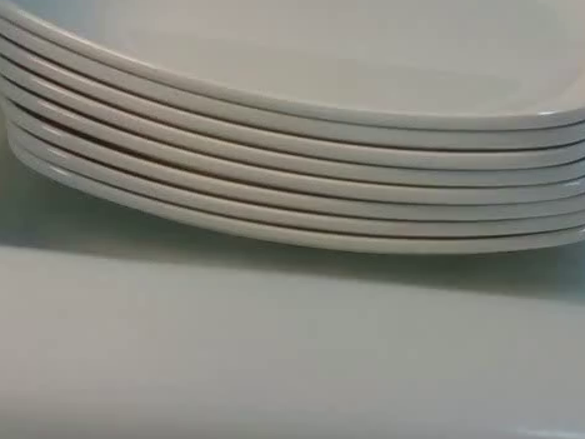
The camera depth at the spot at (210,150) is 14.7 inches.
The z-distance from the camera to the spot at (464,149) is 14.2 inches.
Looking through the camera, the spot at (390,78) is about 14.8 inches away.
The z-distance from the camera to the spot at (451,264) is 16.5 inches.
